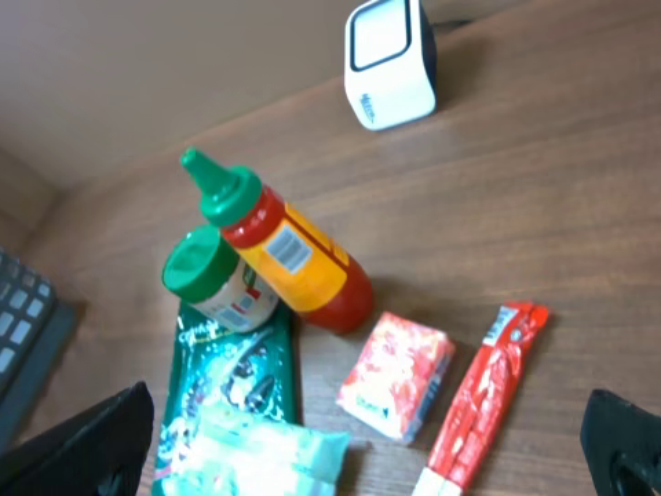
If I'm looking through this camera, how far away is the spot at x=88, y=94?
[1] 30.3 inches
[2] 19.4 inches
[1]
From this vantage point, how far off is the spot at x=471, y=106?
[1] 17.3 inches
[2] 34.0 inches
[1]
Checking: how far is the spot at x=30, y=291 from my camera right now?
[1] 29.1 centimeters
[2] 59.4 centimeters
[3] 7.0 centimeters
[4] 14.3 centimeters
[2]
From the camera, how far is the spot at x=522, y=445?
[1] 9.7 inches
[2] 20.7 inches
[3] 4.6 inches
[1]
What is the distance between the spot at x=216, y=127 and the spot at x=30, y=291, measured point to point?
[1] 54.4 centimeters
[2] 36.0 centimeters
[2]
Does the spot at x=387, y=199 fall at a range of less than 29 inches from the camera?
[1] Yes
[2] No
[1]
